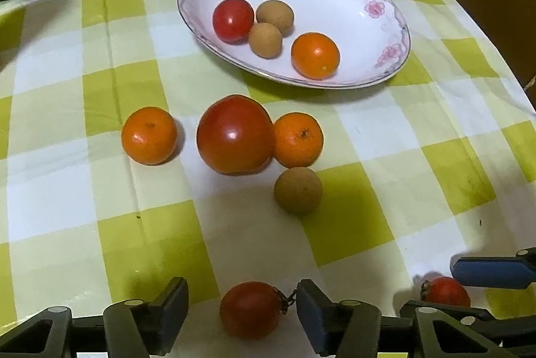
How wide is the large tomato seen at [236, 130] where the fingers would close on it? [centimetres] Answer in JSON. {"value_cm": 4.2}
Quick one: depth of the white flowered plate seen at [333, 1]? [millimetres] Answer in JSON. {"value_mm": 273}
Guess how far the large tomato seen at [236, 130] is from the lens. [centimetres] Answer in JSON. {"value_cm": 17.7}
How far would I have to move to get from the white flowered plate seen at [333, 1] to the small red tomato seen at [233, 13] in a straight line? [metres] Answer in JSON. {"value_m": 0.117}
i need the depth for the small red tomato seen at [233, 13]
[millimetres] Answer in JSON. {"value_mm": 217}
